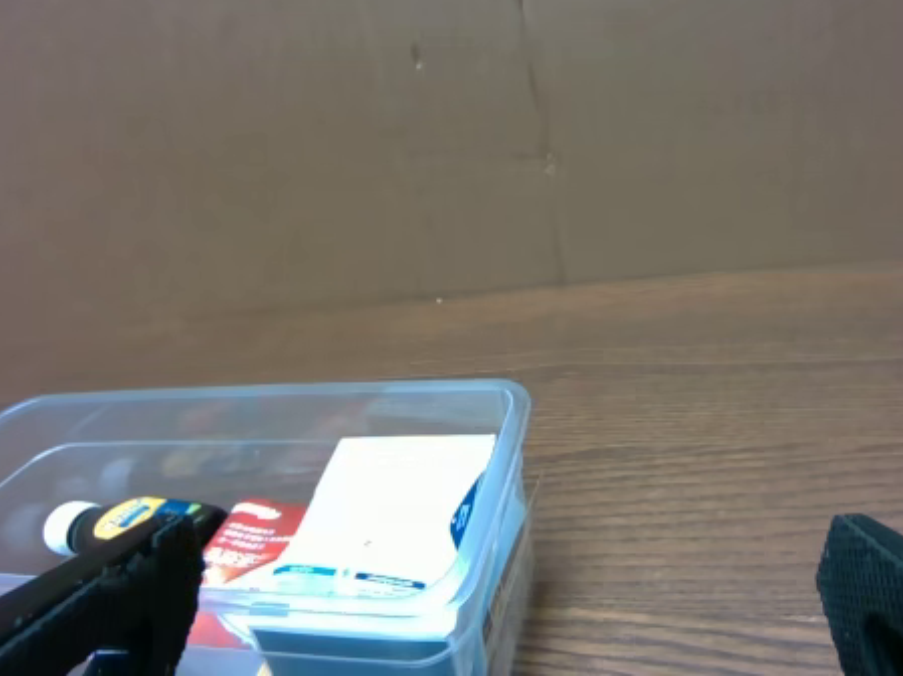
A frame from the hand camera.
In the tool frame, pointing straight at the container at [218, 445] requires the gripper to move down.
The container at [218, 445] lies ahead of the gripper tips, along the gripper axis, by 23.5 centimetres.
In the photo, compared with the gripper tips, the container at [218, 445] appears higher.
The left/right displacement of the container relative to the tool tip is 16.4 centimetres left.
